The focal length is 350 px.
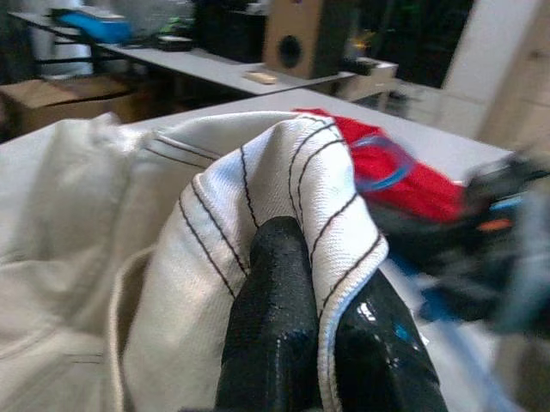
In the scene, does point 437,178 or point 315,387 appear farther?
point 437,178

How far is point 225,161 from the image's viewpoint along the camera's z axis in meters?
0.105

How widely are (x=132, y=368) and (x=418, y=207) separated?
48.0 cm

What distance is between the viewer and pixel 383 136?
26.34 inches

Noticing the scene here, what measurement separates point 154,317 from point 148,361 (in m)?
0.011

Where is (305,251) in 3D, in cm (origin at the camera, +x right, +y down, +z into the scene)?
(0.6, 0.9, 7.1)

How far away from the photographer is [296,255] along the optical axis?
2.72 inches

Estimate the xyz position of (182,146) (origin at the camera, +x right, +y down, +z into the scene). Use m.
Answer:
(-0.032, -0.021, 0.121)

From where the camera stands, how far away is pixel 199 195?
0.102 m

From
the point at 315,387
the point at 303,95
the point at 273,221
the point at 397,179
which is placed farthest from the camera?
the point at 303,95

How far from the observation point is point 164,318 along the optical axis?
8.9 cm

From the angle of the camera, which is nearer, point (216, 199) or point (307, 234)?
point (307, 234)

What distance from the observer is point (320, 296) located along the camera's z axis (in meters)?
0.061

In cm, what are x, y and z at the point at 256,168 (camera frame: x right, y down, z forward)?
(-0.6, -1.1, 10.1)

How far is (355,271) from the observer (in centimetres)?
6.1

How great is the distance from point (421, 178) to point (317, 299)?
54.3cm

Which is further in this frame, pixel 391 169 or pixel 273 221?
pixel 391 169

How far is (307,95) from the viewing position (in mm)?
978

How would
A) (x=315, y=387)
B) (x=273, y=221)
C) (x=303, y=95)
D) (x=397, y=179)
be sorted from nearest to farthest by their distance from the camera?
(x=315, y=387) < (x=273, y=221) < (x=397, y=179) < (x=303, y=95)

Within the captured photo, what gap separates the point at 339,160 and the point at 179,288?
0.173 ft

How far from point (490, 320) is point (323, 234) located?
0.152 meters

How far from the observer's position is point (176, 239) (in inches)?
3.94
